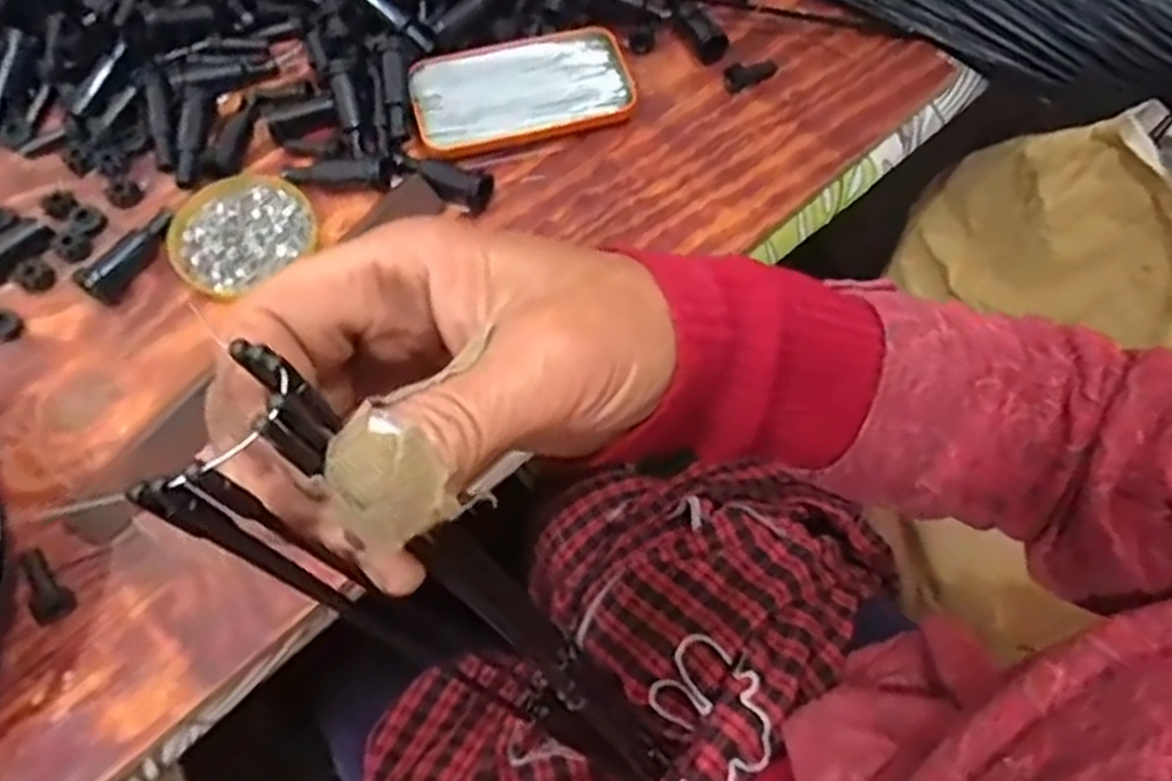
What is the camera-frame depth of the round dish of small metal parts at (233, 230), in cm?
52.1
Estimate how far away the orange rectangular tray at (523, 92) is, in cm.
57.2
